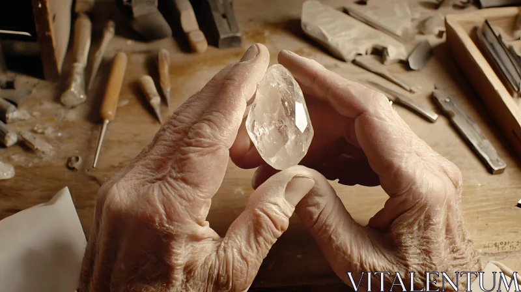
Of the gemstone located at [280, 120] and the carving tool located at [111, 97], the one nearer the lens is the gemstone.
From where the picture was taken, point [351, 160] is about 20.7 inches away.
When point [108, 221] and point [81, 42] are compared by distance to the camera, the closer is point [108, 221].
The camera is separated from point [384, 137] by 17.0 inches.
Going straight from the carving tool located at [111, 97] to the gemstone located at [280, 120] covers 7.9 inches.
